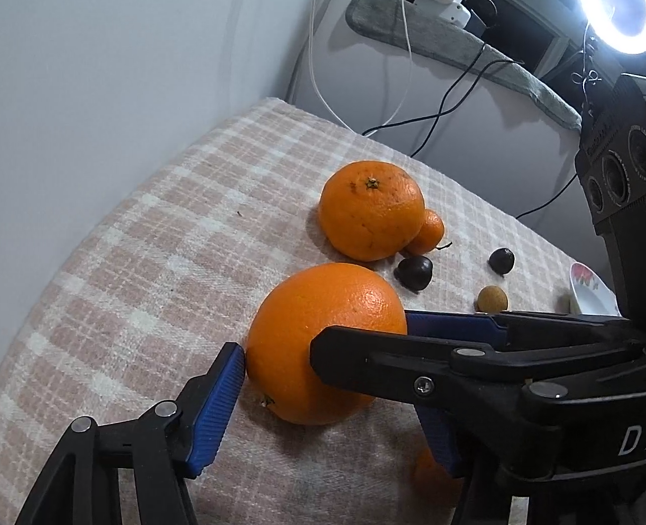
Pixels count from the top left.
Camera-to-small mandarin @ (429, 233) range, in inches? 8.8
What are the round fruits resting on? A checked cloth
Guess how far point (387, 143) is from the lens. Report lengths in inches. 19.9
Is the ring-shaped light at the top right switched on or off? The ring-shaped light is switched on.
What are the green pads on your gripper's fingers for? The pads are blue, not green; they look meant for gripping.
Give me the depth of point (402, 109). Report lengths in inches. 18.0
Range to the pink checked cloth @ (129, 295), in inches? 5.4
